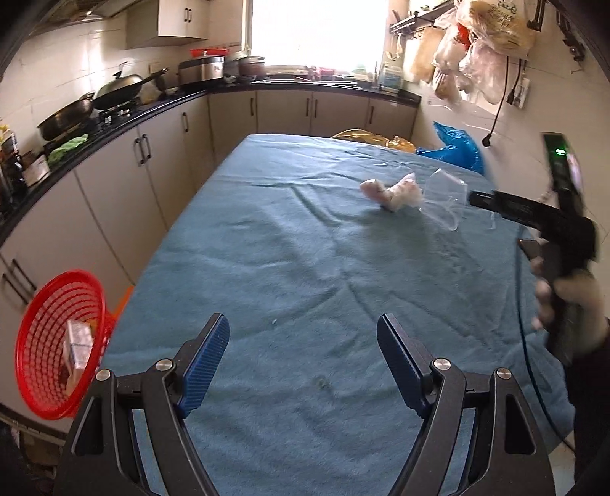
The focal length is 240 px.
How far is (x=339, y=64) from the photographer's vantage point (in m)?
1.482

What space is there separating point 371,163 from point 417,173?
109mm

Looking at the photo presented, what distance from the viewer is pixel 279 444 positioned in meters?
0.125

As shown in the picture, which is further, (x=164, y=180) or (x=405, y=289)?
(x=164, y=180)

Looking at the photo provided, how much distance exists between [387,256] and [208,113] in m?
1.649

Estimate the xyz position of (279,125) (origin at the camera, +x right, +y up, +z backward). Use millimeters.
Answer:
(-164, 869, -1414)

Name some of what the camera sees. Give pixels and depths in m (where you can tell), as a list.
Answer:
- red mesh basket (57, 343)
- tissue (393, 193): 0.320 m

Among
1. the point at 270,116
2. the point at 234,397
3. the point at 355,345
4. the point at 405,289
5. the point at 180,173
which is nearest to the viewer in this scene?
the point at 234,397

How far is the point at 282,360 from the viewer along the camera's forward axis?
17.4 cm

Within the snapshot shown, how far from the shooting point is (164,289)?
0.208 metres

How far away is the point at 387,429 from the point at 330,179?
365 mm

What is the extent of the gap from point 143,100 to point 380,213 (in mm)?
1658

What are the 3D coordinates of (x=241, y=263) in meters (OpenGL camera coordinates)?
(-0.066, -0.010, -0.243)

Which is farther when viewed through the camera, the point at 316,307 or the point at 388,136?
the point at 388,136

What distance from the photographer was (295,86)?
1.217 m

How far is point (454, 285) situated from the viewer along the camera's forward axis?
0.787ft

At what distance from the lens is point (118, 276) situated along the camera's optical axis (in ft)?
2.530

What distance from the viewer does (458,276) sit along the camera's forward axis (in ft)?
0.820
